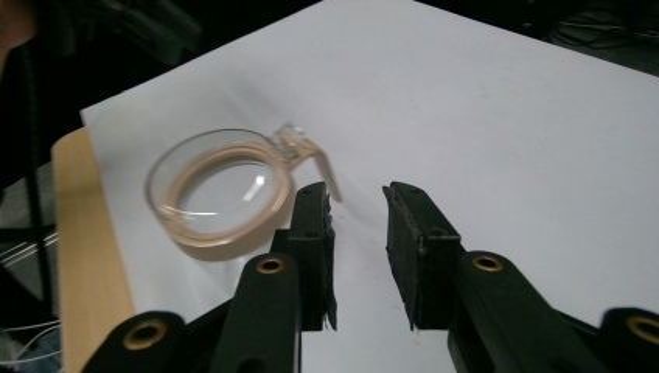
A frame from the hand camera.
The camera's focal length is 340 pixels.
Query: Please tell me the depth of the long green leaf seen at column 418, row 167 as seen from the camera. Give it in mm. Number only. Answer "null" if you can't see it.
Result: null
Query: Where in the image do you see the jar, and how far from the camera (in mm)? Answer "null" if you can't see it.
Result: column 221, row 190, 212 mm
